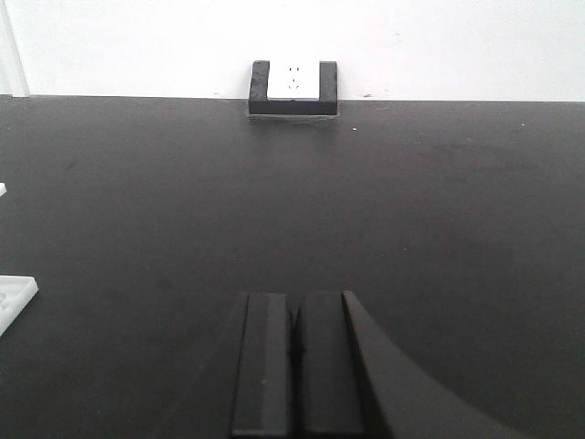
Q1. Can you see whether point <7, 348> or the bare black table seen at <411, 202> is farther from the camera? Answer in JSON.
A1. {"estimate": "bare black table seen at <411, 202>"}

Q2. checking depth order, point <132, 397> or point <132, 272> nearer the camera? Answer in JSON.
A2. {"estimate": "point <132, 397>"}

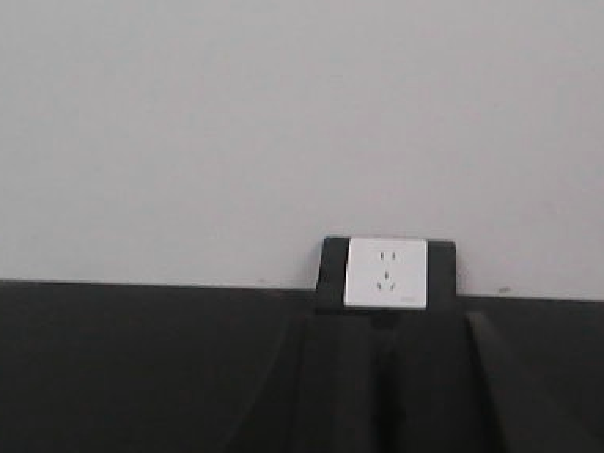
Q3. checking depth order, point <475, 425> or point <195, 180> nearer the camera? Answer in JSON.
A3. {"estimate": "point <475, 425>"}

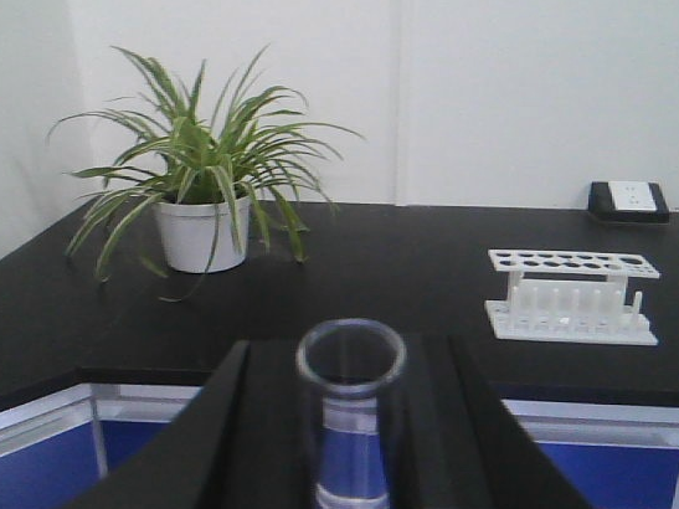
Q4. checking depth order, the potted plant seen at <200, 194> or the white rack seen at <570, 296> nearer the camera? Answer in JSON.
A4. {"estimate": "white rack"}

